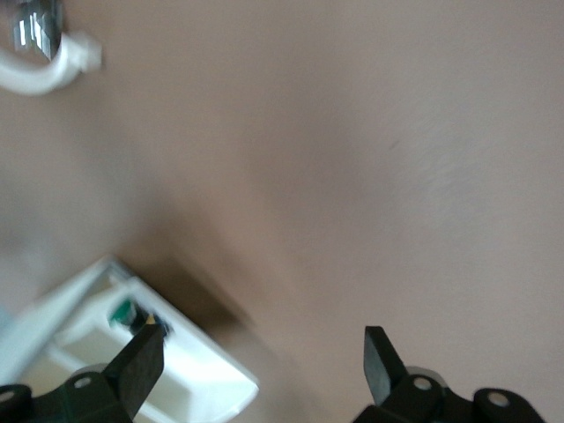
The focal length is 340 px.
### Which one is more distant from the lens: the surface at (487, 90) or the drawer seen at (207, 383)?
drawer seen at (207, 383)

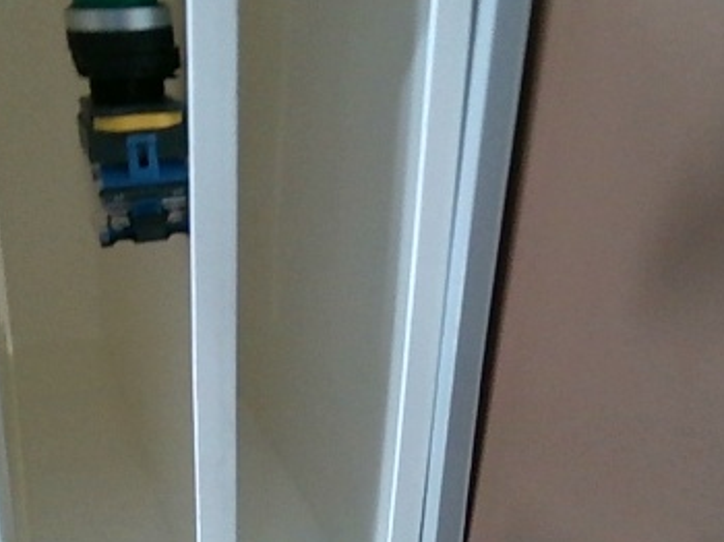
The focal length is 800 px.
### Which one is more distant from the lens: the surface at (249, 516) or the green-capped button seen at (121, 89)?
surface at (249, 516)

